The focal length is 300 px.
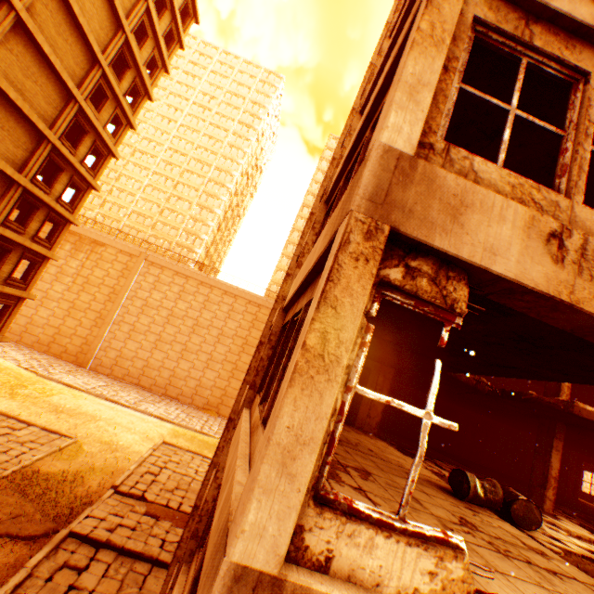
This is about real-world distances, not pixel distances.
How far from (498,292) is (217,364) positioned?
4531 centimetres

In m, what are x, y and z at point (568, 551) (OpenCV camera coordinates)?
(5.08, 4.77, 5.56)

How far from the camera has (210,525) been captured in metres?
5.72

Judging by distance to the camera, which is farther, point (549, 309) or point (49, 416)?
point (49, 416)

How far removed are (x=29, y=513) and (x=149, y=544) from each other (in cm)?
595

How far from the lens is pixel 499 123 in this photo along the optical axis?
14.8ft

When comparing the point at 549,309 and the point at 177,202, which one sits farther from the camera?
the point at 177,202

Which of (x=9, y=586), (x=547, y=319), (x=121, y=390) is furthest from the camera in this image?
(x=121, y=390)

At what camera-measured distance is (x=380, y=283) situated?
2.32 metres

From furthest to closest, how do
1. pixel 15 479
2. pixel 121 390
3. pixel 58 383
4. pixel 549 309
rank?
pixel 121 390 → pixel 58 383 → pixel 15 479 → pixel 549 309

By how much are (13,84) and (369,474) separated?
73.3 feet

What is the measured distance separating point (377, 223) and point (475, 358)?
16.9ft

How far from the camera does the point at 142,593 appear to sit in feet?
40.2

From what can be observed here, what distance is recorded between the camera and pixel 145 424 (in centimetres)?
2981

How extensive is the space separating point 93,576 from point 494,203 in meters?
18.5

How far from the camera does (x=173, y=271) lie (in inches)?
1817

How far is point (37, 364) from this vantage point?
35156 mm

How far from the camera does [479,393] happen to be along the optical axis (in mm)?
10398

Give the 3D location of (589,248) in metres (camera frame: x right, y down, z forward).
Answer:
(2.45, -0.41, 2.48)

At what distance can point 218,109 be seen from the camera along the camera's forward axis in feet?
207

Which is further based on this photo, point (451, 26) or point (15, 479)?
point (15, 479)

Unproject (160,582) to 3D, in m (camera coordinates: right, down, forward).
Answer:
(-6.04, 12.60, 13.11)

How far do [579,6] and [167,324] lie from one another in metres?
47.7
